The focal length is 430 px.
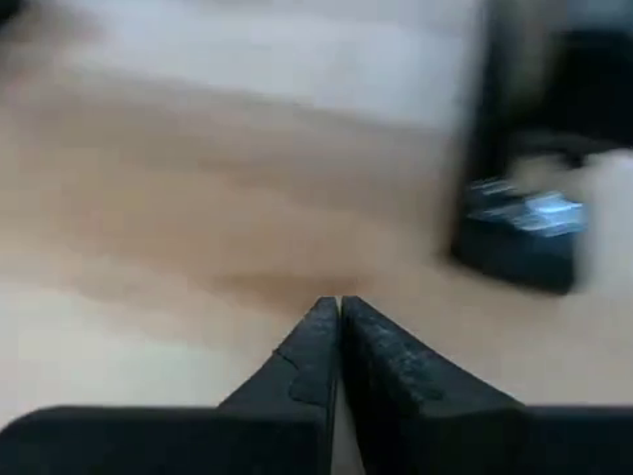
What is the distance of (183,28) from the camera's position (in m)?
0.179

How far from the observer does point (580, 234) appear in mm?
126

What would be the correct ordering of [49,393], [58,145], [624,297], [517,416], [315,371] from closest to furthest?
[517,416]
[315,371]
[49,393]
[624,297]
[58,145]

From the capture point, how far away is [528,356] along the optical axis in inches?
4.34

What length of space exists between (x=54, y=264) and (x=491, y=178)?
0.429 ft

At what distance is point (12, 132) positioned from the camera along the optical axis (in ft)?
0.471

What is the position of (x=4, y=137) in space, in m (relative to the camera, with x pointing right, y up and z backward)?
(-0.109, 0.035, -0.142)

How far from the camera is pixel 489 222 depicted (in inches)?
4.95

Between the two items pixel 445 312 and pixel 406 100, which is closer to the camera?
pixel 445 312

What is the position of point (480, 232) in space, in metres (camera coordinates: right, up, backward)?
(0.047, 0.001, -0.125)

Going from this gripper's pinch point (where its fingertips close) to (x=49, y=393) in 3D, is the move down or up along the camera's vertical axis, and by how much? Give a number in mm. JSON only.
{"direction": "down", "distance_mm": 19}

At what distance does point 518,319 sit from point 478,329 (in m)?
0.012

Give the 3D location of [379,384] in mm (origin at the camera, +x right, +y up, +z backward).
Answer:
(10, -24, -71)

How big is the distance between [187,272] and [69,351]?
0.118ft

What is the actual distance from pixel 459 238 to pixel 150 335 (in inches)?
3.53

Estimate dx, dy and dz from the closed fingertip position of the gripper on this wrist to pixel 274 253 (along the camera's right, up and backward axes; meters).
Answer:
(-0.017, 0.014, -0.014)

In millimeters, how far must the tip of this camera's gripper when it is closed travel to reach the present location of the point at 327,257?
19

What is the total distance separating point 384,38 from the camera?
179 mm

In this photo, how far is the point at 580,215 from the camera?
0.129 meters

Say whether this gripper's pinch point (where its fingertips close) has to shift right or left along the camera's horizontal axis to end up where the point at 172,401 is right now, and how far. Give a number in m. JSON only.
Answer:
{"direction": "left", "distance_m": 0.040}

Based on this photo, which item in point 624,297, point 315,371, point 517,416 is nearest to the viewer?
point 517,416

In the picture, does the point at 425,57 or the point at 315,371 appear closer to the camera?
the point at 315,371

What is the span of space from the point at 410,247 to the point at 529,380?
0.045m

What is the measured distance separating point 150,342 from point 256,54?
12.1 centimetres

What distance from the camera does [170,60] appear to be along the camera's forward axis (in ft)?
0.548

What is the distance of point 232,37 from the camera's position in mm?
176
